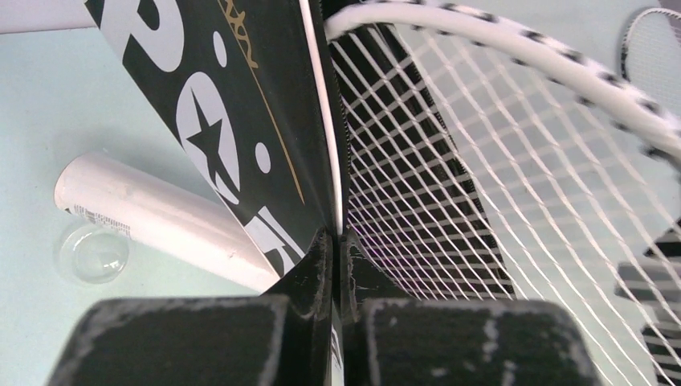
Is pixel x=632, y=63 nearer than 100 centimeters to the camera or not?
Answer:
yes
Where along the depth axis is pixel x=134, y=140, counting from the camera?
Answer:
approx. 39.1 centimeters
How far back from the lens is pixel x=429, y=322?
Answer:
approx. 3.3 centimeters
